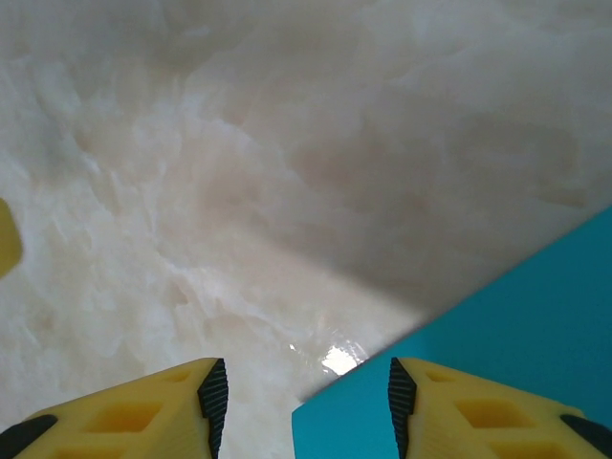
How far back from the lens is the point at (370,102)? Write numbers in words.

Five inches.

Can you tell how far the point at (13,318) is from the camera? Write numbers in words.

Nine inches.

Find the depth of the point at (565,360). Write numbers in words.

Four inches.

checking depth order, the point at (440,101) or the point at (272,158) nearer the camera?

The point at (440,101).

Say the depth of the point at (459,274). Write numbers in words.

Four inches.

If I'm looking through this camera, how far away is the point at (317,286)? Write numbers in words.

Five inches.

